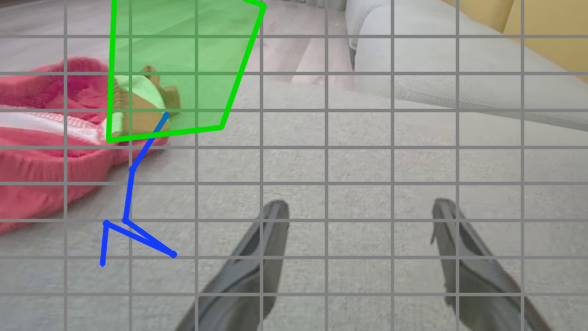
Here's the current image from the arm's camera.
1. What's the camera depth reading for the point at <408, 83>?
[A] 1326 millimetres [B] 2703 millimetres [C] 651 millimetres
C
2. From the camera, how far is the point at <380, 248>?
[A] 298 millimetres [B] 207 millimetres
B
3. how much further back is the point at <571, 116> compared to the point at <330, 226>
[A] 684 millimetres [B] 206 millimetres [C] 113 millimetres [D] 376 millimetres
D
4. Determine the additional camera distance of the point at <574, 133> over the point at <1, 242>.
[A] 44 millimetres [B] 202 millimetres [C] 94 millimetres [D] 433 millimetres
B
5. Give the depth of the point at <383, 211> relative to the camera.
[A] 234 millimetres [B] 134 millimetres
A
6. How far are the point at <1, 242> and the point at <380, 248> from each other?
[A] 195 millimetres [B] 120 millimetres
A
